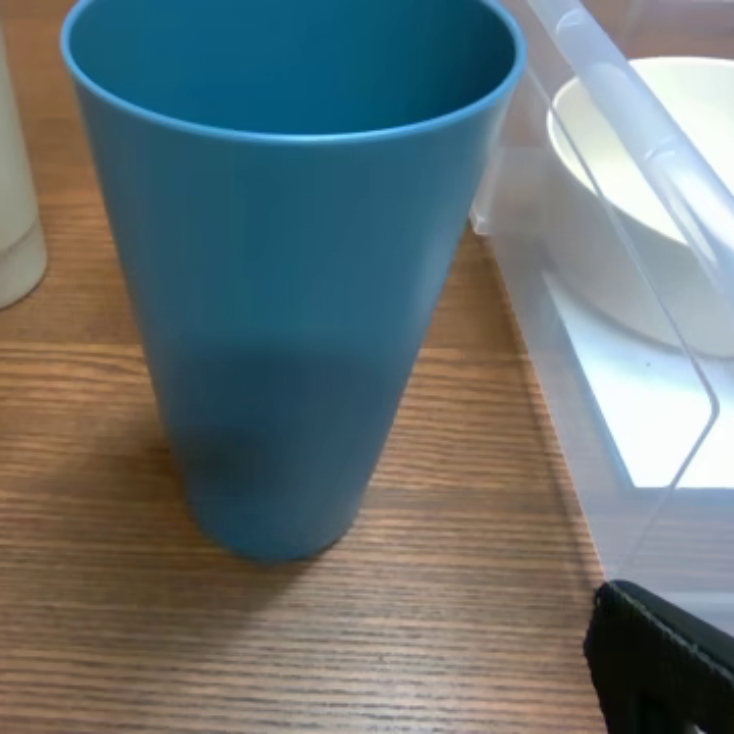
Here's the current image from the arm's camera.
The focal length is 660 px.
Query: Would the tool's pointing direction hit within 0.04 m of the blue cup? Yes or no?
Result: No.
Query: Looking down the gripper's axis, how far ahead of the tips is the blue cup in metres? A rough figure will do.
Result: About 0.12 m along the axis.
